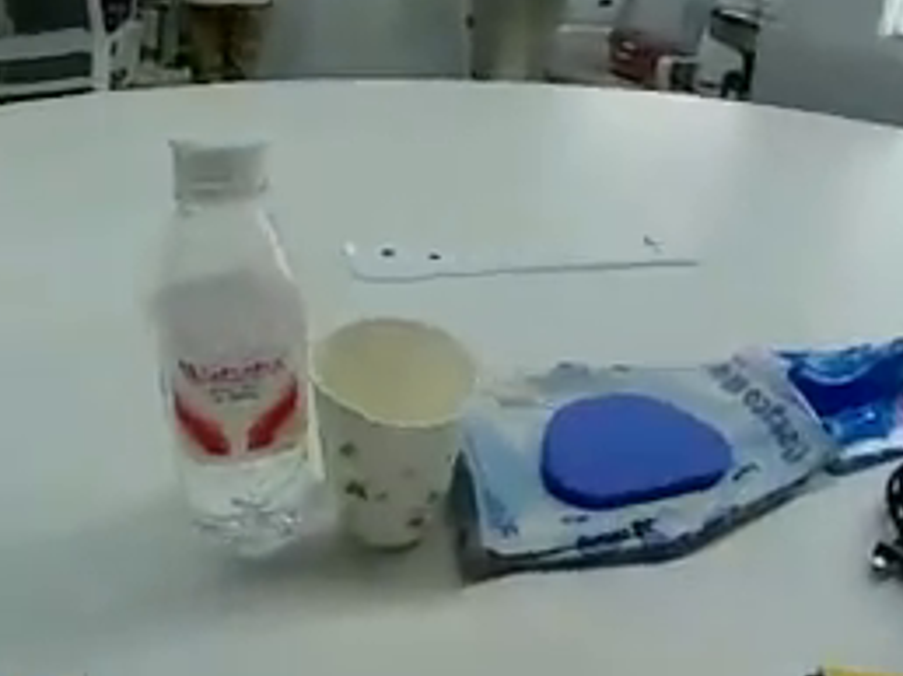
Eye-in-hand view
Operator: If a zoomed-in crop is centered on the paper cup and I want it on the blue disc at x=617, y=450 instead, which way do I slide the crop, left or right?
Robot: right
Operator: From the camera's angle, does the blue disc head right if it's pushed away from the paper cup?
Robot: yes
